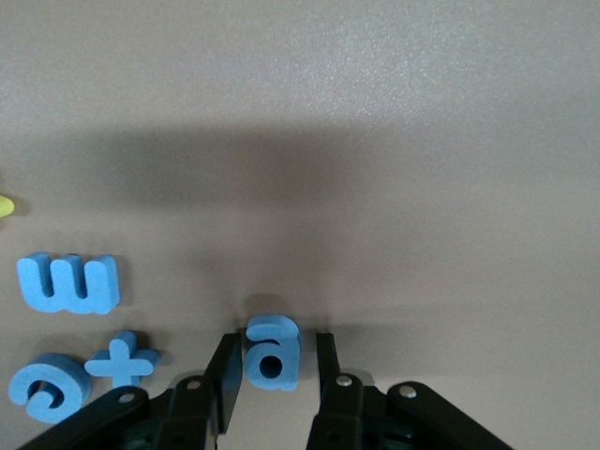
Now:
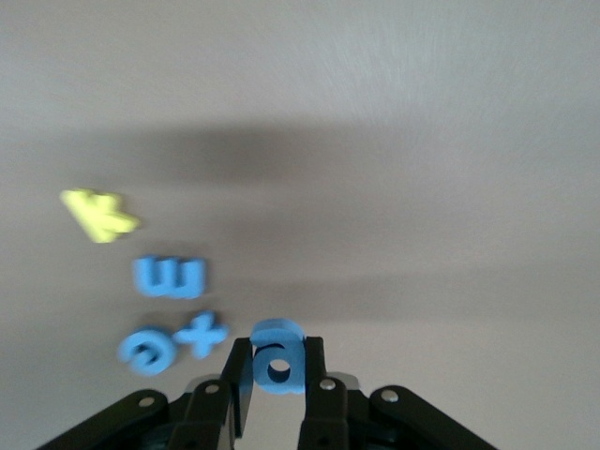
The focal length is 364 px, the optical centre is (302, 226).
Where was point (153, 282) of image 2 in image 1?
[46, 292]
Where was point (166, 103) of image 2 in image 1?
[37, 20]
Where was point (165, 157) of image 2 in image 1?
[46, 107]
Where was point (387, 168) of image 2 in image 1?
[374, 112]
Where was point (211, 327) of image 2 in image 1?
[134, 354]
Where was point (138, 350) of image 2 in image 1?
[36, 388]
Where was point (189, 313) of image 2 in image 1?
[102, 335]
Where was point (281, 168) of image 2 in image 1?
[218, 117]
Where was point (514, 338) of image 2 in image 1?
[561, 357]
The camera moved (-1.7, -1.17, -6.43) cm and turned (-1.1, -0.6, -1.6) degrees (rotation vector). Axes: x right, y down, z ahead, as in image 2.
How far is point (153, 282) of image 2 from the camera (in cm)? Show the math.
In image 1: (46, 292)
Lens distortion: small
With the camera's turn undone = (46, 292) rotated by (1.1, 0.6, 1.6) degrees = (51, 277)
Parallax in x = 51 - 153 = -102 px
Pixels from centre = 51 - 302 = -251 px
Depth = (focal length * move right - pixels from centre * move ahead) / parallax = (364 * (-1.7) - (-251) * (-6.43)) / (-102) = (-618.8 - 1613.93) / (-102) = -2232.73 / (-102) = 21.9 cm
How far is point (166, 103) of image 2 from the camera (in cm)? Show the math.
In image 1: (37, 20)
Lens distortion: small
With the camera's turn undone = (37, 20) rotated by (1.1, 0.6, 1.6) degrees = (46, 5)
Parallax in x = 46 - 166 = -120 px
Pixels from centre = 46 - 302 = -256 px
Depth = (focal length * move right - pixels from centre * move ahead) / parallax = (364 * (-1.7) - (-256) * (-6.43)) / (-120) = (-618.8 - 1646.08) / (-120) = -2264.88 / (-120) = 18.9 cm
